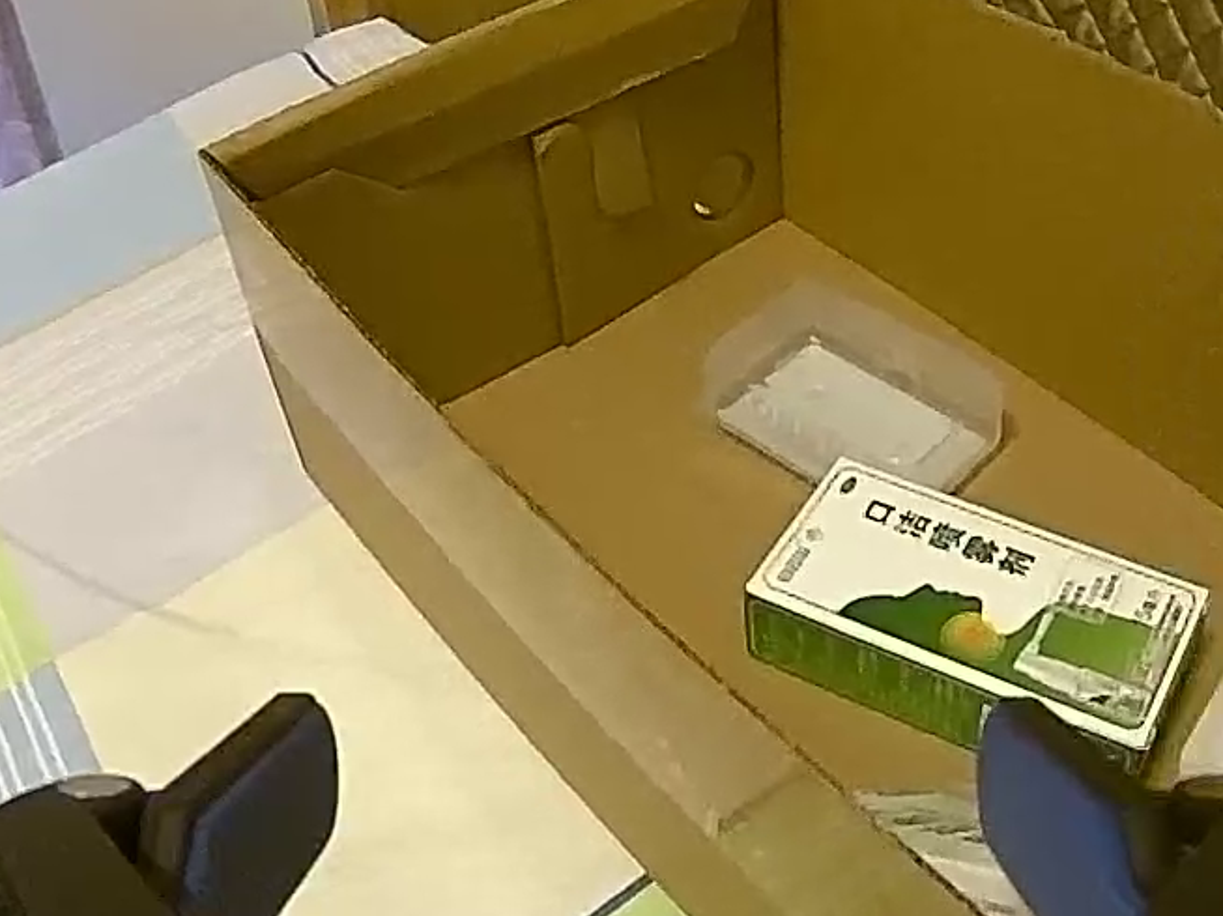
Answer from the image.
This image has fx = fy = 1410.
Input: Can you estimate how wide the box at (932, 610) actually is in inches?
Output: The true width of the box at (932, 610) is 2.4 inches.
